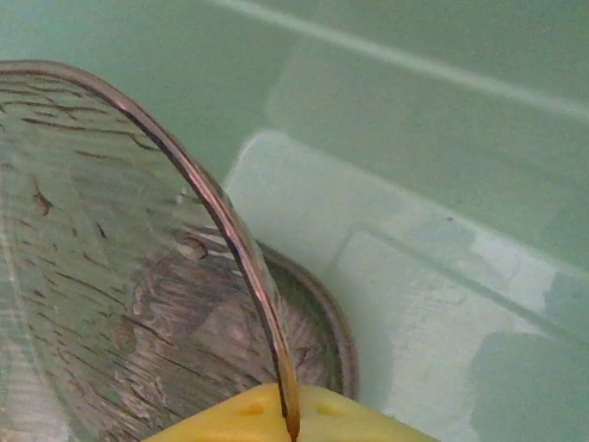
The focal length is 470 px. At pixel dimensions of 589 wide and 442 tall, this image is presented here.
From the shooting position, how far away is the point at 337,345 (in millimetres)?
222

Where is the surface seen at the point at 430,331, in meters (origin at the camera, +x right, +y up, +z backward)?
(0.063, -0.051, -0.215)

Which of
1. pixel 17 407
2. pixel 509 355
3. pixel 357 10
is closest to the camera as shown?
pixel 17 407

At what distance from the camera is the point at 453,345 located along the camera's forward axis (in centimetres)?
20.9

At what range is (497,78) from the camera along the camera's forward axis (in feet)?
0.727

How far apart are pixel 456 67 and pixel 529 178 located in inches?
2.60

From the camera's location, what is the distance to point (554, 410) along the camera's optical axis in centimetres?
18.6

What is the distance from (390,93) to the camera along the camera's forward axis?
24.7 centimetres

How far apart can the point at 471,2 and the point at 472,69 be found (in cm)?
3.5

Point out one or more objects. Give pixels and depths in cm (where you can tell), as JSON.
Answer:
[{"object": "clear ribbed rounded-square plastic plate", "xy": [89, 282]}, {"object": "smoky-brown plate", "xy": [321, 324], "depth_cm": 22.5}]

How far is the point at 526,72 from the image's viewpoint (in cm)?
21.6

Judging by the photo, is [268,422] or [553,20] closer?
[268,422]

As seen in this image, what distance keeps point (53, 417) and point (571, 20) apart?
264 mm

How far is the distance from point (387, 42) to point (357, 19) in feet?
0.082

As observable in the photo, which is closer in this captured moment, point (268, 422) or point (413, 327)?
point (268, 422)

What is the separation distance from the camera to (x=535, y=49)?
0.707 feet

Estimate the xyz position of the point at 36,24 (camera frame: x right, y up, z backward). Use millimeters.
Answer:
(-169, 129, -311)

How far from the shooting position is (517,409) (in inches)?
7.57
